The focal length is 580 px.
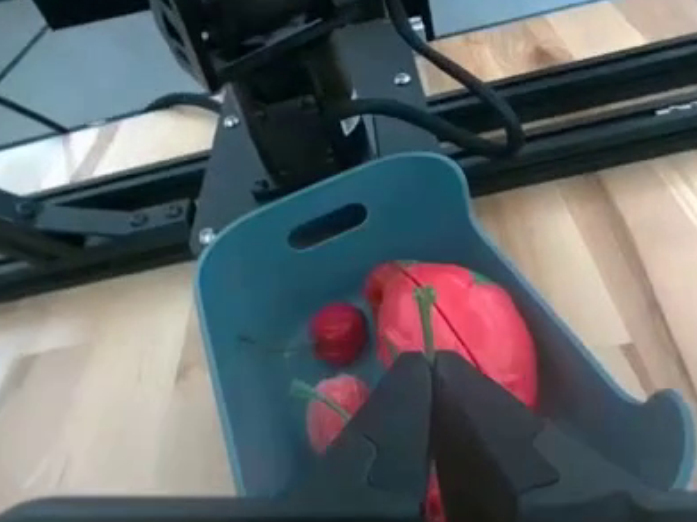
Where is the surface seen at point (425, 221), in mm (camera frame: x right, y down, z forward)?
(31, -16, 230)

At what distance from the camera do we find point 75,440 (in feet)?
0.805

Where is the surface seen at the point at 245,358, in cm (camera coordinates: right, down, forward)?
(-3.6, 3.5, 20.3)

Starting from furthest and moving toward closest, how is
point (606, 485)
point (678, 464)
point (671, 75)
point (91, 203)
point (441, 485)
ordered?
point (91, 203) > point (671, 75) > point (678, 464) > point (441, 485) > point (606, 485)

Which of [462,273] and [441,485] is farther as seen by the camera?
[462,273]

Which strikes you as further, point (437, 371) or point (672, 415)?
point (672, 415)

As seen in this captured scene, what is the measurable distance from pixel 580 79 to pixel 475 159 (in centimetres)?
8.3

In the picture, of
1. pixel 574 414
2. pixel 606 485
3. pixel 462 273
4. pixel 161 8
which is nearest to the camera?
pixel 606 485

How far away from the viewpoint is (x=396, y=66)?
0.351m

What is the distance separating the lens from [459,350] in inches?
6.85

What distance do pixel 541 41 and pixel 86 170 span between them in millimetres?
328

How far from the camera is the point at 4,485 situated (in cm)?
23.9

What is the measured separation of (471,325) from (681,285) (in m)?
0.102

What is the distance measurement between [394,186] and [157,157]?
0.236 m

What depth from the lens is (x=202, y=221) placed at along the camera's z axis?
0.941 feet

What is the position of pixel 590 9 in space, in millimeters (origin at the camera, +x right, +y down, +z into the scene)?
(172, -178, 400)

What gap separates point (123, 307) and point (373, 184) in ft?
0.509

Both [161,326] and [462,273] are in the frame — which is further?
[161,326]

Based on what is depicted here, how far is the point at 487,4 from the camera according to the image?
2.481 m

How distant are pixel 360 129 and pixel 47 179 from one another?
25.7cm

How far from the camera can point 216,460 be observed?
0.723 ft

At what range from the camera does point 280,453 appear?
0.616 ft

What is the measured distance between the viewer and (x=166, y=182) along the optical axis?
34.1cm
